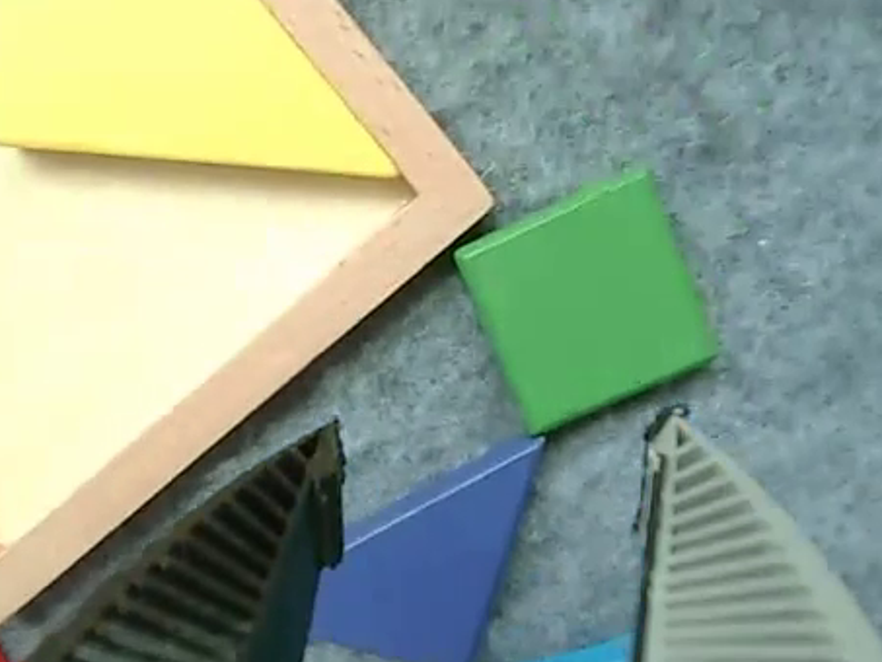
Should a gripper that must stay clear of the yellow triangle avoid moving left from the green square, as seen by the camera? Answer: Yes
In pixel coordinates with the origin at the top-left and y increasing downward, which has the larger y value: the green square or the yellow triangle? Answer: The green square
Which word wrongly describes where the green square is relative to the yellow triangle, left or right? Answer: Left
